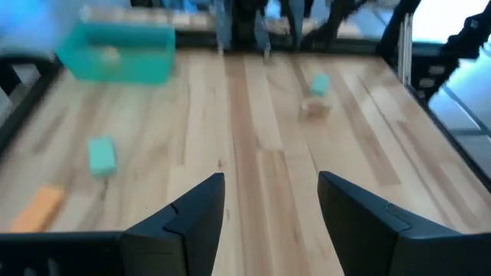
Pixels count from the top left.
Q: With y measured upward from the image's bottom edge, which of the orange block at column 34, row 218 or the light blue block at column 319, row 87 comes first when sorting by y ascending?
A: the orange block
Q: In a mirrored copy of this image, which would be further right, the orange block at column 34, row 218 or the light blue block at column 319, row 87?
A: the orange block
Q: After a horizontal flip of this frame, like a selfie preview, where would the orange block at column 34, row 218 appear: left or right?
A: right
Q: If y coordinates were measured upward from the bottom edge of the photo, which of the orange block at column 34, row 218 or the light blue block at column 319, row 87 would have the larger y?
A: the light blue block
